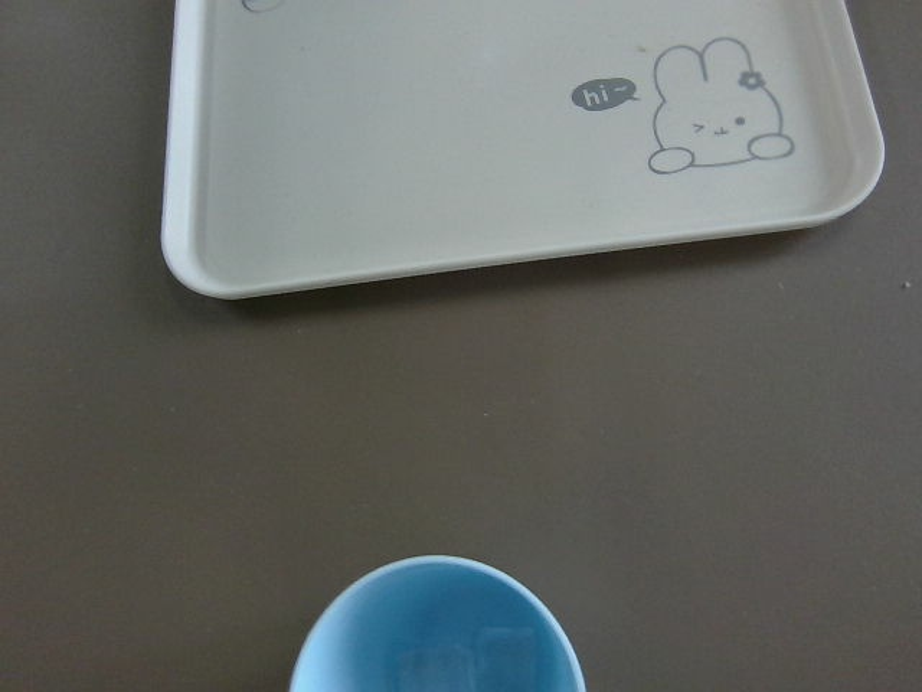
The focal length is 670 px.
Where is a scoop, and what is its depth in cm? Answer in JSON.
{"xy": [437, 623], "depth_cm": 23.7}
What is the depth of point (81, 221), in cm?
32.4
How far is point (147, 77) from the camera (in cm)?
34.2
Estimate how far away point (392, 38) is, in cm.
32.5
